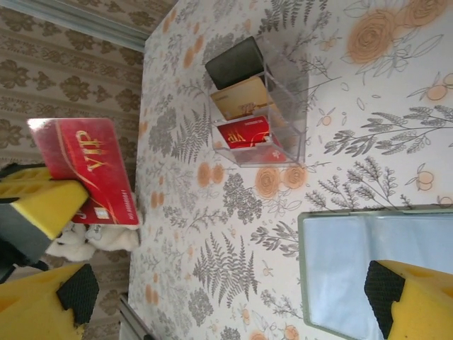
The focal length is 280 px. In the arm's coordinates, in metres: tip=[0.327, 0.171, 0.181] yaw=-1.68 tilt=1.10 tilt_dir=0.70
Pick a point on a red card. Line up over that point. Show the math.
Red card: at (79, 148)
Where the gripper would land: (424, 250)
Error right in the picture ≈ -0.108 m
Error up in the picture ≈ 0.067 m
Picture right, in the arm's axes = (cos(yaw), sin(yaw)) = (cos(-1.68), sin(-1.68)) = (-0.109, -0.994)
Picture up, in the arm's axes = (-sin(yaw), cos(yaw)) = (0.994, -0.109)
Move = error right × picture right + error up × picture up = -0.108 × (-0.109, -0.994) + 0.067 × (0.994, -0.109) = (0.078, 0.100) m
New position = tip + move = (0.327, 0.171) + (0.078, 0.100) = (0.405, 0.271) m
Distance to move = √(0.078² + 0.100²) = 0.127 m
Lined up already (within 0.02 m)? 0.127 ≥ 0.02, so no
